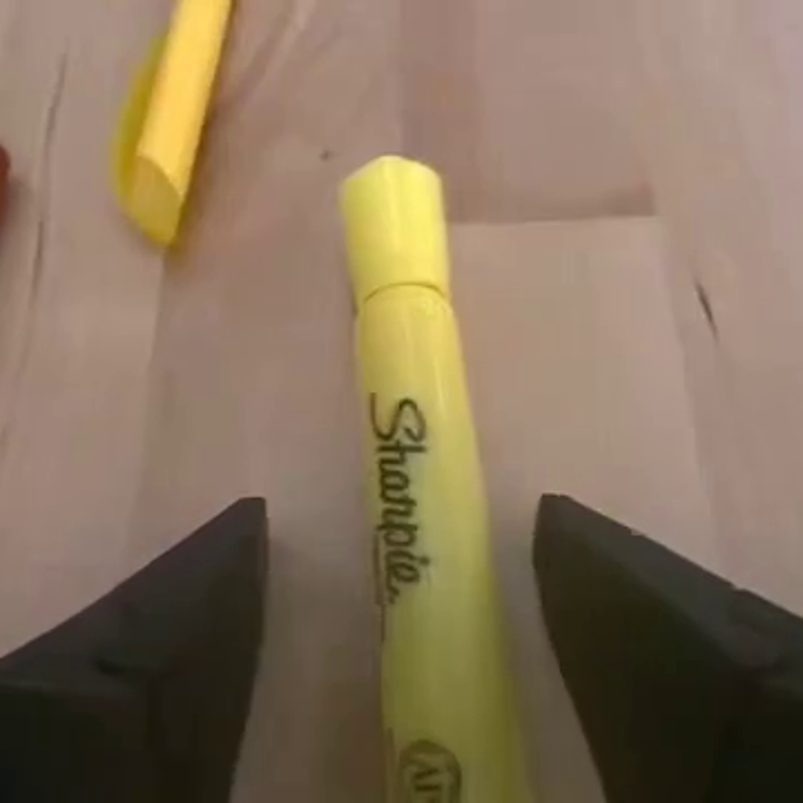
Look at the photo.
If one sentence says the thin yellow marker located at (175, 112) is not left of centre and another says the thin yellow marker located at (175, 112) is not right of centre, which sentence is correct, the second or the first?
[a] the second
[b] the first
[a] the second
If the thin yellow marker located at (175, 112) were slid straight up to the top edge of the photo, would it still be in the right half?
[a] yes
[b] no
[b] no
